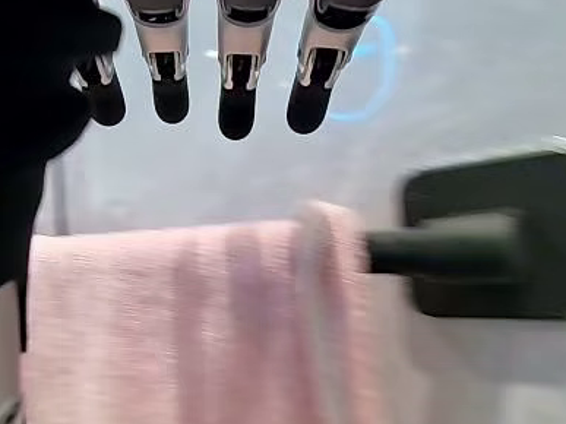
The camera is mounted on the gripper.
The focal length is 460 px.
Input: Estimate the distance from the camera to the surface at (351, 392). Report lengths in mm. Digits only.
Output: 173
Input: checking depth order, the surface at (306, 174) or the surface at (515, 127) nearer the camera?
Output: surface at (515, 127)
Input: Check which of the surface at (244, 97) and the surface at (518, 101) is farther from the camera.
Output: surface at (518, 101)
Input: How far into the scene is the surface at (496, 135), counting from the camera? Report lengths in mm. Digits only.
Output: 238
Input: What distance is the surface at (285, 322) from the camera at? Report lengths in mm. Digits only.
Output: 196
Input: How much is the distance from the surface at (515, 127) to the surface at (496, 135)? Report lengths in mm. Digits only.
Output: 8
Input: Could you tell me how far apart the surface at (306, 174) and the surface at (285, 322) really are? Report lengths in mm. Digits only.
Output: 113
